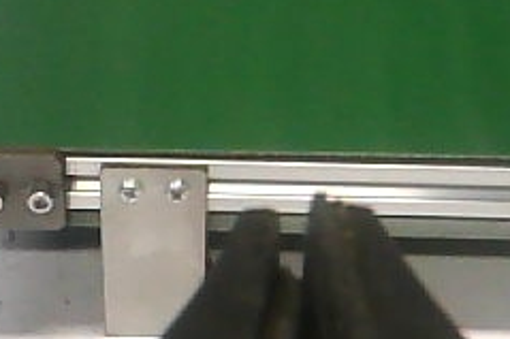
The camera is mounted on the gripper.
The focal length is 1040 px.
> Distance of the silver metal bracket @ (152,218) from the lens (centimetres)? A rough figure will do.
34 centimeters
